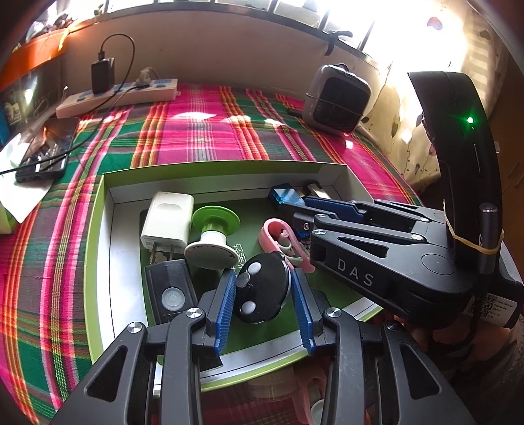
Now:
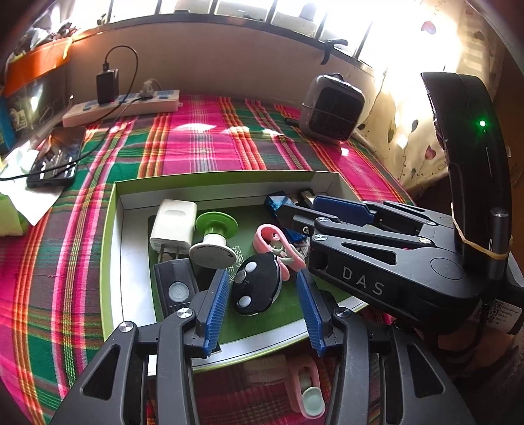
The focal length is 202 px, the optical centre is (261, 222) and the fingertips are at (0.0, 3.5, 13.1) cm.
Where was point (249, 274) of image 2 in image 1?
[253, 277]
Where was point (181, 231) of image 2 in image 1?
[176, 227]
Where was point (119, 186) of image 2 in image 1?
[108, 177]
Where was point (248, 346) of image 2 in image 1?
[252, 356]
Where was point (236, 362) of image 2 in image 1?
[240, 381]
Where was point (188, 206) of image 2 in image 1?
[184, 200]
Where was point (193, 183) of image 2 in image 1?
[189, 173]
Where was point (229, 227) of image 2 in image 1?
[230, 223]
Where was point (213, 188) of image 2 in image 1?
[212, 179]
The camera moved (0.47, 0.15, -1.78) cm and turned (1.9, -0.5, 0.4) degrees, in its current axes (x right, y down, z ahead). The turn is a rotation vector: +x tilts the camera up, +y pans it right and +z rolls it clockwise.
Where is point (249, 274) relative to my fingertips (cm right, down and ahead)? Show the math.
Match in image 1: (253, 277)
Lens distortion: small
Without the rotation = (253, 277) rotated by (-1.9, 0.5, -0.4) degrees = (255, 284)
Disparity in y = 284 - 274 = 10 px
Pixels from centre = 284 - 222 = 62 px
Depth = (focal length * move down - pixels from centre * move ahead) / disparity = (202 * 0.15 - 62 * (-1.78)) / 10 = (30.3 - (-110.36)) / 10 = 140.66 / 10 = 14.1 cm
Right of the camera = (x - centre x) * depth / focal length = (249 - 261) * 14.1 / 202 = -0.8 cm
Down from the camera = (y - centre y) * depth / focal length = (274 - 222) * 14.1 / 202 = 3.6 cm
Offset = (right, down, depth) - fingertips = (-0.8, 3.6, 14.1) - (0.0, 3.5, 13.1) = (-0.8, 0.1, 1.0) cm
Would the fingertips close on that exact spot? maybe
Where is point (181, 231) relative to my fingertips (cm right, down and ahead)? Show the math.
Match in image 1: (176, 227)
Lens distortion: small
Without the rotation = (176, 227) rotated by (-1.9, 0.5, -0.4) degrees = (178, 234)
Disparity in x = 178 - 181 = -3 px, too small to triangulate
Estimated depth: about 14.2 cm
Right of the camera: about -5.9 cm
Down from the camera: about 0.7 cm
Offset = (right, down, depth) - fingertips = (-5.9, 0.7, 14.2) - (0.0, 3.5, 13.1) = (-5.9, -2.8, 1.1) cm
Would the fingertips close on that exact spot? no
